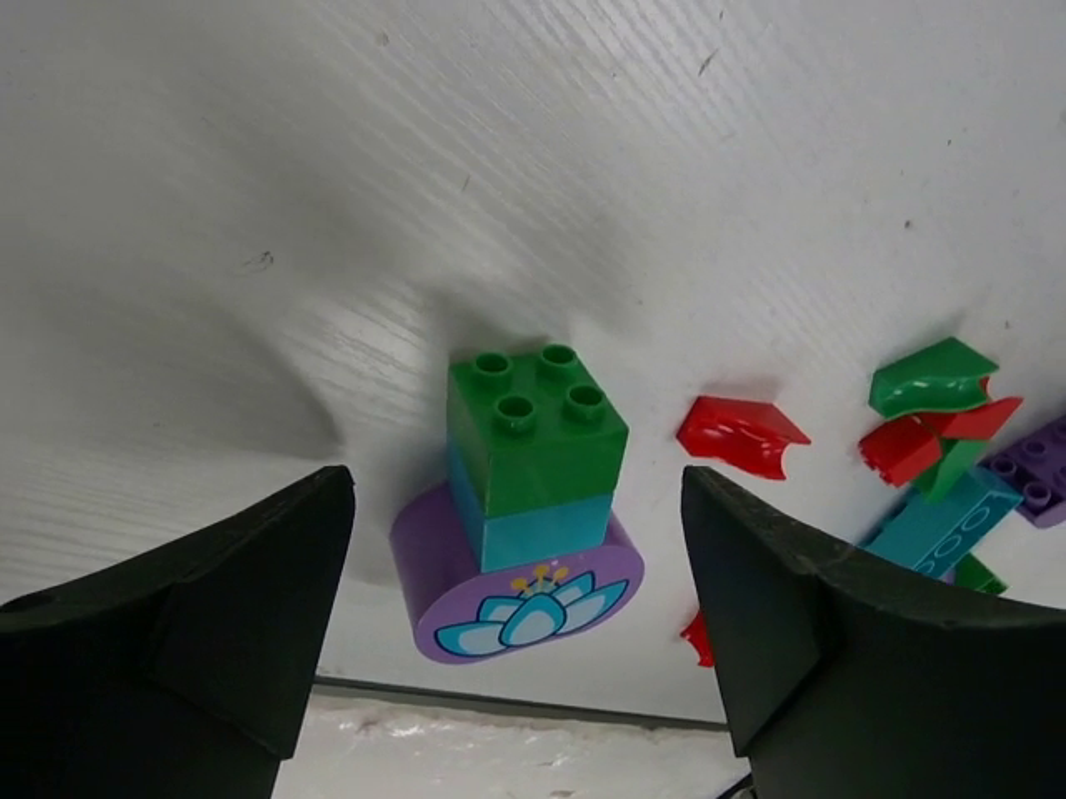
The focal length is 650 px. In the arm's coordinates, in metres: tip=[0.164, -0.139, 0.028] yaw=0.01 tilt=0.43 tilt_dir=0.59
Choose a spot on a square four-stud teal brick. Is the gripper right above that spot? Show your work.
Square four-stud teal brick: at (542, 533)
Going straight down, the gripper lands at: (512, 479)
Gap right in the image ≈ 0.004 m
Gap up in the image ≈ -0.011 m
Image right, in the arm's axes = (cos(yaw), sin(yaw)) = (cos(0.01), sin(0.01)) = (1.000, 0.010)
Image up, in the arm's axes = (-sin(yaw), cos(yaw)) = (-0.010, 1.000)
Move = gap right × image right + gap up × image up = 0.004 × (1.000, 0.010) + (-0.011) × (-0.010, 1.000) = (0.004, -0.011) m
Target = tip + move = (0.164, -0.139) + (0.004, -0.011) = (0.168, -0.150) m
Length of the move = √(0.004² + (-0.011)²) = 0.012 m
Lined up (within 0.02 m)? 0.012 < 0.02, so yes
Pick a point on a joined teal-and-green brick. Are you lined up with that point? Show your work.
Joined teal-and-green brick: at (538, 433)
Going straight down, the gripper lands at: (512, 479)
Gap right in the image ≈ 0.005 m
Gap up in the image ≈ 0.017 m
Image right, in the arm's axes = (cos(yaw), sin(yaw)) = (cos(0.01), sin(0.01)) = (1.000, 0.010)
Image up, in the arm's axes = (-sin(yaw), cos(yaw)) = (-0.010, 1.000)
Move = gap right × image right + gap up × image up = 0.005 × (1.000, 0.010) + 0.017 × (-0.010, 1.000) = (0.005, 0.017) m
Target = tip + move = (0.164, -0.139) + (0.005, 0.017) = (0.169, -0.122) m
Length of the move = √(0.005² + 0.017²) = 0.018 m
Lined up (within 0.02 m)? 0.018 < 0.02, so yes
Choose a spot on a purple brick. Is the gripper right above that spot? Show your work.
Purple brick: at (1030, 465)
Going straight down, the gripper lands at: (512, 479)
Gap right in the image ≈ 0.235 m
Gap up in the image ≈ -0.085 m (measured parallel to the ground, though from here the point appears above the landing spot)
Image right, in the arm's axes = (cos(yaw), sin(yaw)) = (cos(0.01), sin(0.01)) = (1.000, 0.010)
Image up, in the arm's axes = (-sin(yaw), cos(yaw)) = (-0.010, 1.000)
Move = gap right × image right + gap up × image up = 0.235 × (1.000, 0.010) + (-0.085) × (-0.010, 1.000) = (0.236, -0.083) m
Target = tip + move = (0.164, -0.139) + (0.236, -0.083) = (0.400, -0.222) m
Length of the move = √(0.236² + (-0.083)²) = 0.250 m
Lined up (within 0.02 m)? 0.250 ≥ 0.02, so no
